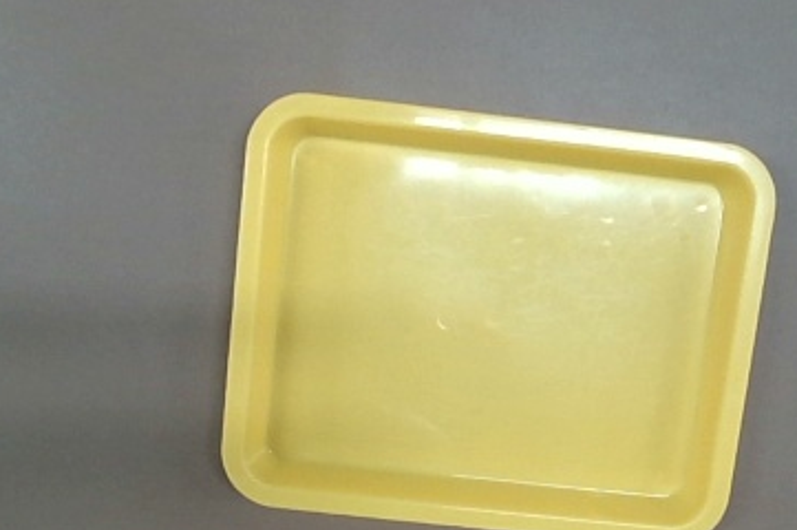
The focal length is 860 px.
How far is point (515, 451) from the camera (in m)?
0.584
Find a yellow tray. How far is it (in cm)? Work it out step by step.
Pixel: (495, 312)
Edges: (234, 294), (752, 350)
Apparent size = √((752 − 234)² + (350 − 294)²) = 521 px
Actual size ≈ 34.0 cm
Depth = focal length × actual size / apparent size = 860 × 34.0 / 521 = 56.1 cm
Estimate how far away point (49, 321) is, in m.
0.566
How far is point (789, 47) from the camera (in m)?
0.548
